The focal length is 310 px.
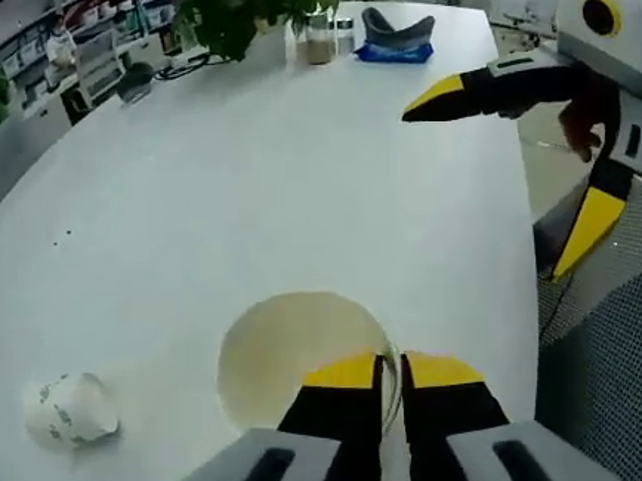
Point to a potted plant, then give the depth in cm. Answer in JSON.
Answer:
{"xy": [240, 0], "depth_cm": 48.1}

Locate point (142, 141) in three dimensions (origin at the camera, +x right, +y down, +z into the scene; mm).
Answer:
(-364, -178, 528)

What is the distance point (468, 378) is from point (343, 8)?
5.702 ft

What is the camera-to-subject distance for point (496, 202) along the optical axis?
0.29 meters

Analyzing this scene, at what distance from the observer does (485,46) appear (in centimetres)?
67.9

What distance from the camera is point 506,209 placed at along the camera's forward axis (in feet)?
0.94

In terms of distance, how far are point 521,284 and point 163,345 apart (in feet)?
1.05

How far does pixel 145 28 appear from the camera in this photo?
8.907ft

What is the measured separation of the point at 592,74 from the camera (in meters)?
0.12

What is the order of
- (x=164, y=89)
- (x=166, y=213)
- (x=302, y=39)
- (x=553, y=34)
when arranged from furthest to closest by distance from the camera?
1. (x=553, y=34)
2. (x=164, y=89)
3. (x=302, y=39)
4. (x=166, y=213)

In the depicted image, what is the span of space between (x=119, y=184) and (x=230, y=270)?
0.31 meters

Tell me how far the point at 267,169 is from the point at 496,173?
0.28m

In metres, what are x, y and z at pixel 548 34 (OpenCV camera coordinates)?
(2.565, -2.421, 2.356)

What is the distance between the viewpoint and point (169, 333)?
256mm

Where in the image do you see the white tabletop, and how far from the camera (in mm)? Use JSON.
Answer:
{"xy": [247, 178], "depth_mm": 385}

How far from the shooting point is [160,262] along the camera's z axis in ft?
1.03

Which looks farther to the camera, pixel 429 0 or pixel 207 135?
pixel 429 0

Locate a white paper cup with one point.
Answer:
(73, 409)

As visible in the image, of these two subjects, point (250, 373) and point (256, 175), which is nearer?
point (250, 373)

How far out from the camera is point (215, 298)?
0.902 ft

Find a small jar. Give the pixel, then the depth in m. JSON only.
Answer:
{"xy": [318, 40], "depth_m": 0.621}
